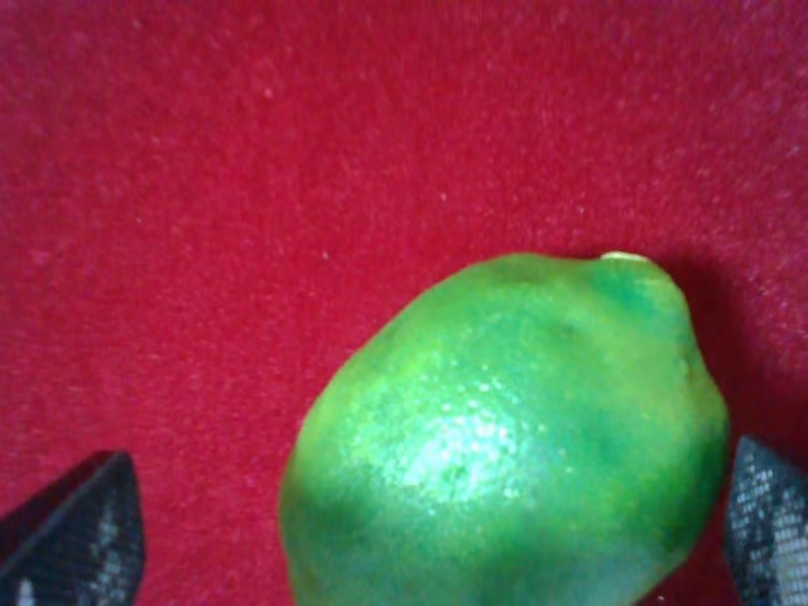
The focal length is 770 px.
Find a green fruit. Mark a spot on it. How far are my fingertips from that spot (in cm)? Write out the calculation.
Where the fingertips would meet: pixel (423, 495), depth ~ 12.0 cm
Green fruit: pixel (518, 448), depth ~ 11.1 cm
Forward = object depth - fingertip depth = 11.1 - 12.0 = -0.9 cm
Right of the fingertips ~ 1.4 cm
Down from the fingertips ~ -0.9 cm
Total distance = sqrt(forward**2 + right**2 + down**2) = sqrt((-0.9)**2 + 1.4**2 + (-0.9)**2) = 1.9 cm
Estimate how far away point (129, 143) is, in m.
0.167
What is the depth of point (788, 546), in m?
0.117
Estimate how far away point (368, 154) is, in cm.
16.4
